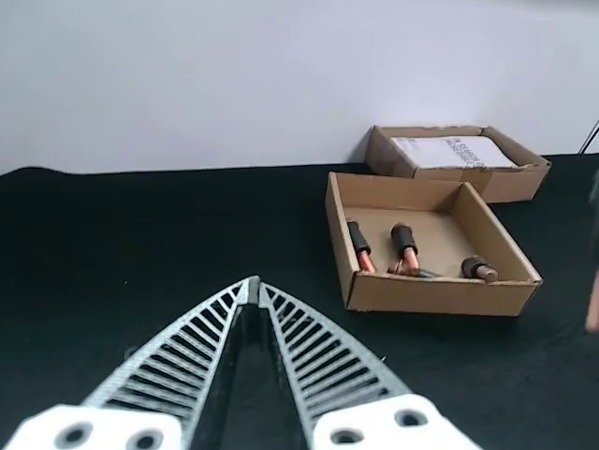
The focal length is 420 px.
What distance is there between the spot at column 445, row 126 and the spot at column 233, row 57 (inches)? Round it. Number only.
12

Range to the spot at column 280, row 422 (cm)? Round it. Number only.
25

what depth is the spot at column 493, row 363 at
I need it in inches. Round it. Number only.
12

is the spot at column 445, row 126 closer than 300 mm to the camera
No.

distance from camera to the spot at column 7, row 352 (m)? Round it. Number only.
0.28

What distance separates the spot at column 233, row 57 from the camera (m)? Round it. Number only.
0.43

